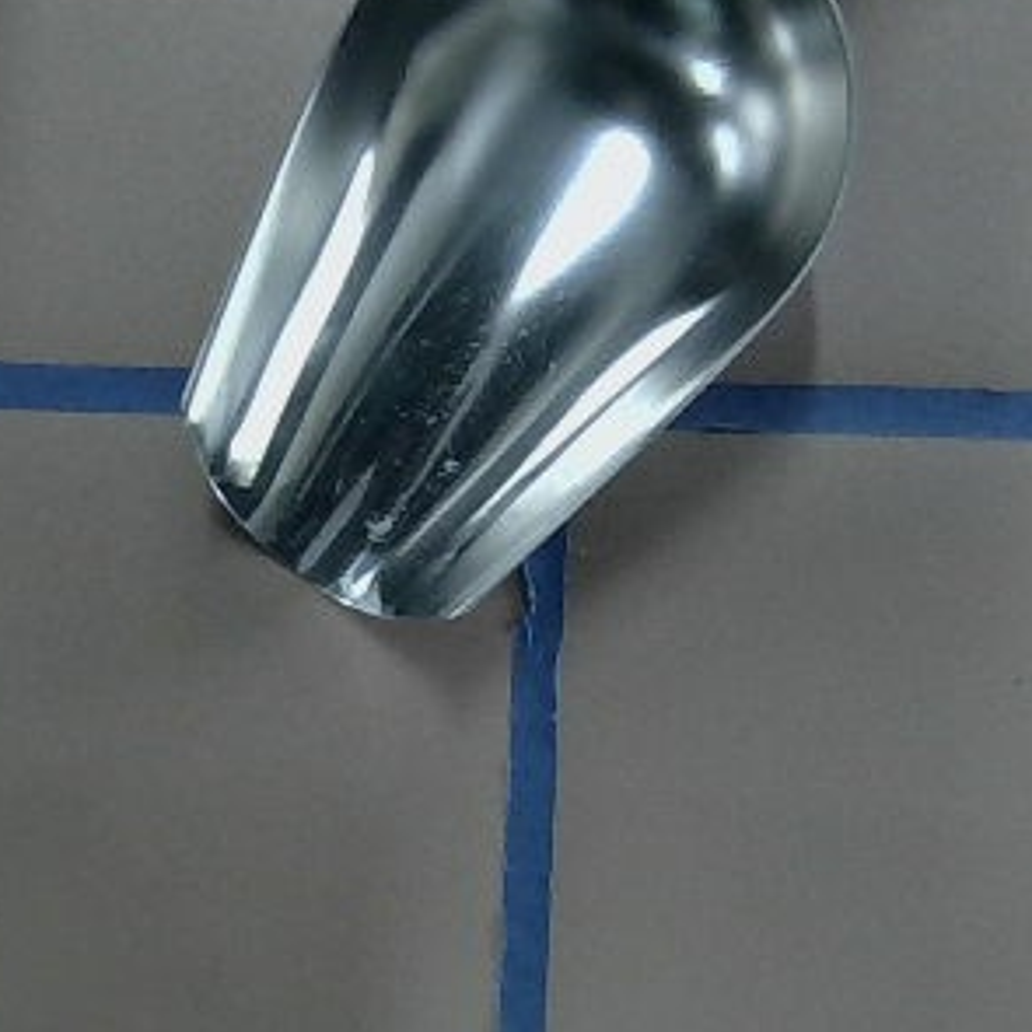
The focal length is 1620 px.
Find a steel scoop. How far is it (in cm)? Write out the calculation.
Position in the image: (519, 229)
Edge pixels: (322, 76), (786, 297)
Span in the image = sqrt((786 - 322)^2 + (297 - 76)^2) = 514 px
Actual span: about 9.6 cm
Distance from the camera = focal length * actual span / span in the image = 1620 * 9.6 / 514 = 30.3 cm
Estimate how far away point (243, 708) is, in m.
0.337
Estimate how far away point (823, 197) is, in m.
0.291
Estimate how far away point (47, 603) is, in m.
0.341
